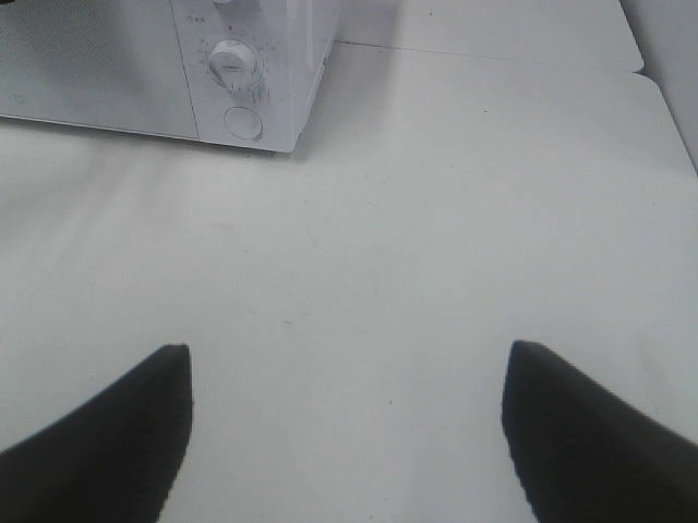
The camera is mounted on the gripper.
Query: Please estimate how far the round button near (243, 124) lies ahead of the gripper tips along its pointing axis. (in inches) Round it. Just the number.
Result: 16
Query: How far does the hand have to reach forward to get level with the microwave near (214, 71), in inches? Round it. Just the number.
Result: 14
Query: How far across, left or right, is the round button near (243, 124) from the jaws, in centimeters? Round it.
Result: left 9
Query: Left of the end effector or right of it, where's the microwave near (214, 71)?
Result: left
